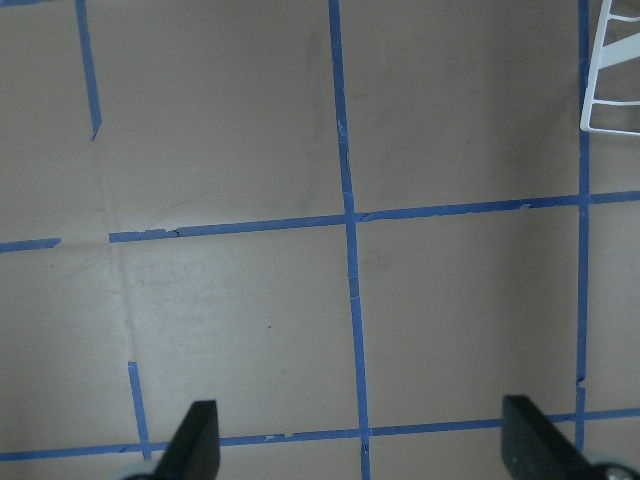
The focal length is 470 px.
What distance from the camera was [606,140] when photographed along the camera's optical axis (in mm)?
461

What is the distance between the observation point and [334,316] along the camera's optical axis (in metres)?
0.494

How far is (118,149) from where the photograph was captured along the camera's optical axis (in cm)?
46.7

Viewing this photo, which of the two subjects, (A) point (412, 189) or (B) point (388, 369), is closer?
(A) point (412, 189)

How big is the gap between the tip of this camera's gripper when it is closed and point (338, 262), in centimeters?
32.6

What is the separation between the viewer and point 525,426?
127 millimetres

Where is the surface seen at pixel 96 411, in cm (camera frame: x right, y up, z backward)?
(-25.0, -19.0, -51.4)

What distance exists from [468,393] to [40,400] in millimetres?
472

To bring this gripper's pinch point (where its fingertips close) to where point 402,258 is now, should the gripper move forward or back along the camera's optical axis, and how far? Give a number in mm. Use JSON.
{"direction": "forward", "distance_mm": 323}

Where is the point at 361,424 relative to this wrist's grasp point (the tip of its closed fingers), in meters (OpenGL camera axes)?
(0.032, -0.146, -0.354)

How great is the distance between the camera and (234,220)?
0.478 meters

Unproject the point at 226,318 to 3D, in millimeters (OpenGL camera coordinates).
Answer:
(-102, -83, -495)

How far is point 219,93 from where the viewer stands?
1.500 feet

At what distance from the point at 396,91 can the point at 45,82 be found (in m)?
0.346

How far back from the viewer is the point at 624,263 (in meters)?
0.481

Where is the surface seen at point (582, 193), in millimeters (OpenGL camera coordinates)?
(264, 47, -470)

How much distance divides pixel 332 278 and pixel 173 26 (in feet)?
0.961

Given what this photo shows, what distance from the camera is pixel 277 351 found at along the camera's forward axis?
0.501m

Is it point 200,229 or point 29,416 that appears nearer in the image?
point 200,229

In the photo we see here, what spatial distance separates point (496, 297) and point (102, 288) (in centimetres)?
41.5

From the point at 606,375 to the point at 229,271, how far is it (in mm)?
421

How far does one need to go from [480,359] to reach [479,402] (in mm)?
50

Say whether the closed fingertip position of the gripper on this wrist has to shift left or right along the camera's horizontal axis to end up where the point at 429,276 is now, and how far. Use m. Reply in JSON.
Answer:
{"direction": "right", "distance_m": 0.100}

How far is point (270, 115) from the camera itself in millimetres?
461
